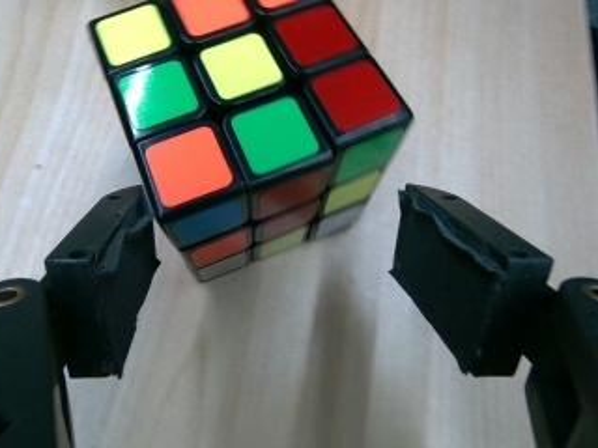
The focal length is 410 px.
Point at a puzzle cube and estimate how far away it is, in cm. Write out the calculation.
Pixel: (266, 116)
Opposite edges: (133, 156), (378, 67)
Apparent span = sqrt((378 - 133)**2 + (156 - 67)**2) = 261 px
Actual span ~ 4.9 cm
Distance from the camera = focal length * actual span / apparent span = 410 * 4.9 / 261 = 7.7 cm
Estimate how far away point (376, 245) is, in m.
0.13
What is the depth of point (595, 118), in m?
0.15
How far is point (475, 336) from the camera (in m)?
0.07
